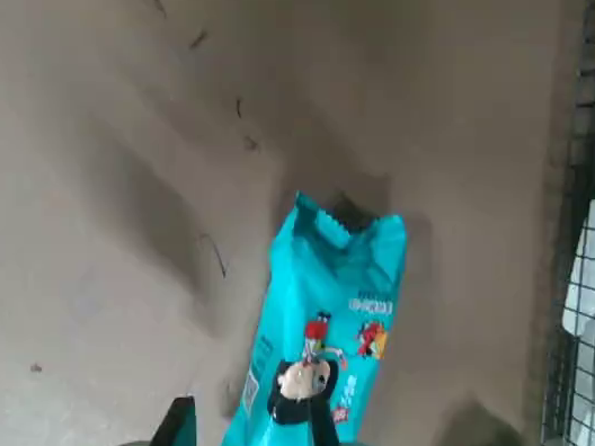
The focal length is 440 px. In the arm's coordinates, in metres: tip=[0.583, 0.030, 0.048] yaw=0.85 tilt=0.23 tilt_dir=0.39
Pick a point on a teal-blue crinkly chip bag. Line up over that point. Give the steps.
Teal-blue crinkly chip bag: at (317, 368)
Going straight down, the gripper lands at: (244, 385)
Gap right in the picture ≈ 0.026 m
Gap up in the picture ≈ 0.012 m
Picture right, in the arm's axes = (cos(yaw), sin(yaw)) = (cos(0.85), sin(0.85)) = (0.660, 0.751)
Picture up, in the arm's axes = (-sin(yaw), cos(yaw)) = (-0.751, 0.660)
Move = gap right × picture right + gap up × picture up = 0.026 × (0.660, 0.751) + 0.012 × (-0.751, 0.660) = (0.008, 0.027) m
New position = tip + move = (0.583, 0.030) + (0.008, 0.027) = (0.591, 0.057) m
Length of the move = √(0.008² + 0.027²) = 0.028 m
Lined up already (within 0.02 m)? 0.028 ≥ 0.02, so no
